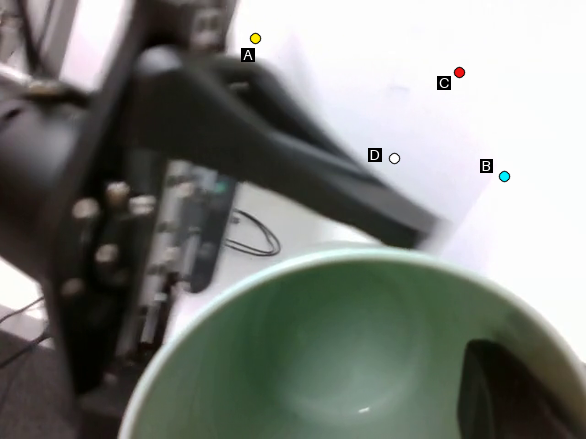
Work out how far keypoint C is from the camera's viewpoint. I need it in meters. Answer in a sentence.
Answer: The range from the camera to keypoint C is 0.619 m.
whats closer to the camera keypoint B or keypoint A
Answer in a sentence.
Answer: Of the two, keypoint B and keypoint A, the one nearest the camera is keypoint B.
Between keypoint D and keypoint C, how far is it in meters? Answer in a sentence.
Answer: The straight-line distance between keypoint C and keypoint D is 0.117 m.
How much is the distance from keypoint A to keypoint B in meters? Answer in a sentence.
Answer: A string stretched from keypoint A to keypoint B would measure 0.350 m.
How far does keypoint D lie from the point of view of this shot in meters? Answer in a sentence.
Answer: The depth of keypoint D is 0.657 m.
